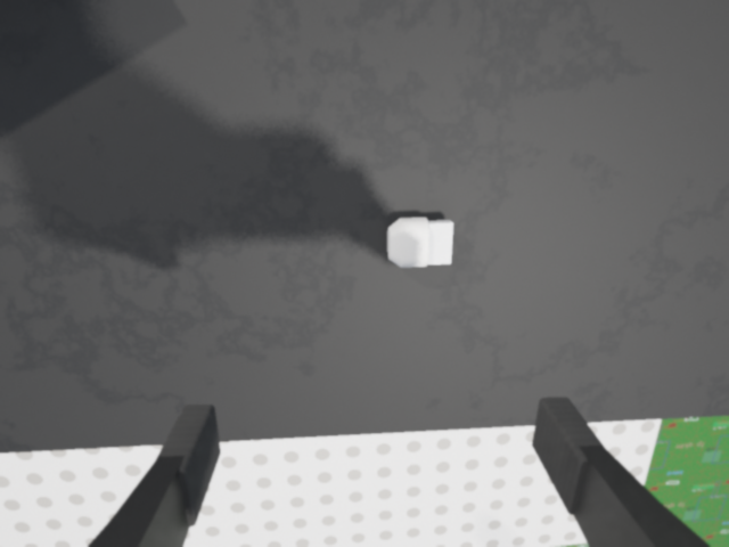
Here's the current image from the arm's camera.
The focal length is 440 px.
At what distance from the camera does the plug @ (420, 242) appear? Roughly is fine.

Roughly 0.22 meters.

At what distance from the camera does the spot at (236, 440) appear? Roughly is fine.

Roughly 0.27 meters.

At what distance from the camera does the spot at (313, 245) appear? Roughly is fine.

Roughly 0.23 meters.

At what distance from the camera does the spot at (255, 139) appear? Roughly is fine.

Roughly 0.21 meters.

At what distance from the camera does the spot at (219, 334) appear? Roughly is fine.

Roughly 0.25 meters.

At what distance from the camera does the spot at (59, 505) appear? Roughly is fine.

Roughly 0.28 meters.

